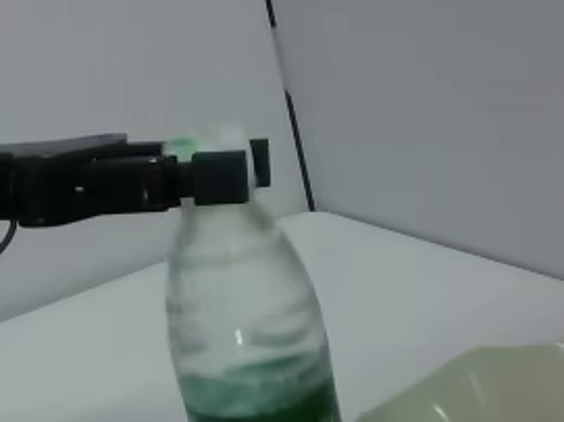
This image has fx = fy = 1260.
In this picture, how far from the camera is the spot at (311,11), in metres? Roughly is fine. 0.90
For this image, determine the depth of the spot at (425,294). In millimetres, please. 773
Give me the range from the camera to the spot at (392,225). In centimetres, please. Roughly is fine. 90
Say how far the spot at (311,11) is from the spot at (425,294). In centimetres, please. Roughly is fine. 24
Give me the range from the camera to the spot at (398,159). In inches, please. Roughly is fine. 34
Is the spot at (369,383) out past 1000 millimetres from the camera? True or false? False
